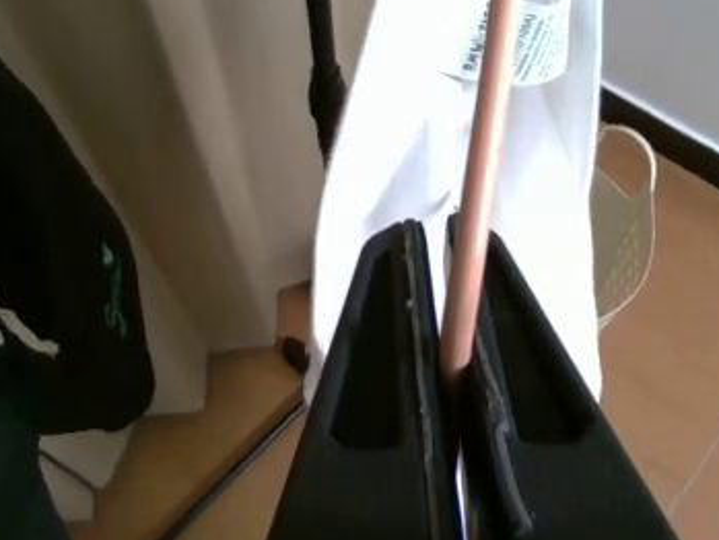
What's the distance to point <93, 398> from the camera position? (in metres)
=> Its depth is about 0.591 m.
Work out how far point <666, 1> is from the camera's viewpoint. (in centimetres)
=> Its depth is about 129.9 cm.
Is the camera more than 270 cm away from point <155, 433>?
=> no
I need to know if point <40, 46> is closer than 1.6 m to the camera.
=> yes
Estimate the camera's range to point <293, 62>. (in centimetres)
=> The depth is 88.8 cm.
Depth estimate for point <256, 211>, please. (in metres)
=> Roughly 1.072 m.
